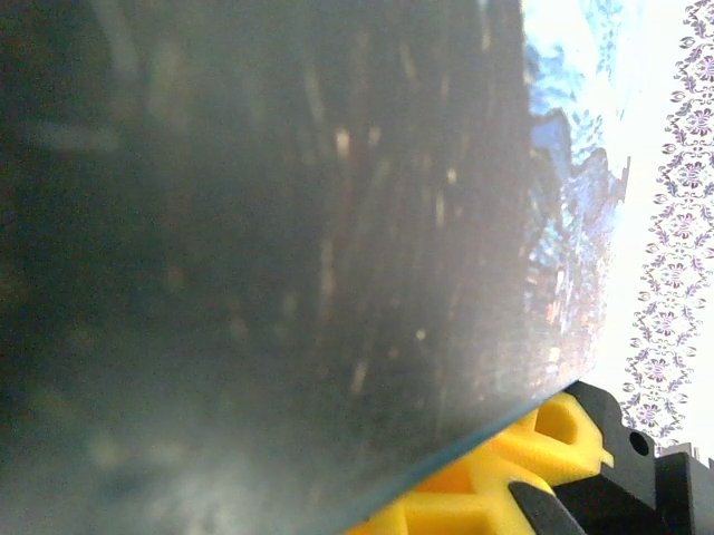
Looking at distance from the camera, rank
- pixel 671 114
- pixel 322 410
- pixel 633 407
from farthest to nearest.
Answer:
pixel 633 407
pixel 671 114
pixel 322 410

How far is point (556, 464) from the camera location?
0.104 meters

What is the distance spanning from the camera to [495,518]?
0.055m

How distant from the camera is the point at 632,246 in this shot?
0.540 metres

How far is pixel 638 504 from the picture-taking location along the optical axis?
108 mm

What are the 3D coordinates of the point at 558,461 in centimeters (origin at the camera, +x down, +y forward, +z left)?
(4.6, 10.4, -5.0)

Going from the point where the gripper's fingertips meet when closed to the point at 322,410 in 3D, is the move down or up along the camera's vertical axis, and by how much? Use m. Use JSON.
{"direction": "up", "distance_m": 0.019}

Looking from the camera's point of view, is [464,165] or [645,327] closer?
[464,165]

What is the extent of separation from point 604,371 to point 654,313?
9.5 cm

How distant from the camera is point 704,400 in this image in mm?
517

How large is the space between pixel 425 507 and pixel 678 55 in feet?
2.121

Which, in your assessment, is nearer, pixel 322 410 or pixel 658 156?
pixel 322 410

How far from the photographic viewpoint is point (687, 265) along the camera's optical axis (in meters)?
0.515

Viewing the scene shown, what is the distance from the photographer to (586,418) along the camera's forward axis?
115 mm

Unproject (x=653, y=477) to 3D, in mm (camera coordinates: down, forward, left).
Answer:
(55, 114, -80)

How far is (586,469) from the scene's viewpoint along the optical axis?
10.5cm

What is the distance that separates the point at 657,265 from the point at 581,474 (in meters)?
0.533

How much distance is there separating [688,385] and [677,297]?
107 millimetres

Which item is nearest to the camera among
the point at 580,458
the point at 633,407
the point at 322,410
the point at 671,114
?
the point at 322,410

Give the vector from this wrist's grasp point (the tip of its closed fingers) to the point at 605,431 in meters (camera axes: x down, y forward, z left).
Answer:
(0.009, 0.022, -0.067)

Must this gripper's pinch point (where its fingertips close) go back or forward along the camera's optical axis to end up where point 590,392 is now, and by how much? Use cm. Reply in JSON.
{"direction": "forward", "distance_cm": 3.1}

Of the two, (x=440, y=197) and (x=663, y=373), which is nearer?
(x=440, y=197)

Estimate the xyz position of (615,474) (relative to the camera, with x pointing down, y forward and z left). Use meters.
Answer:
(0.051, 0.108, -0.066)

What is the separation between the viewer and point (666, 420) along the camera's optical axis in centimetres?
53.6

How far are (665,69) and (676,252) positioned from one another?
0.709 ft

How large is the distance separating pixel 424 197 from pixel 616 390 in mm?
627

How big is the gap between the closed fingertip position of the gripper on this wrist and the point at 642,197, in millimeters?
578
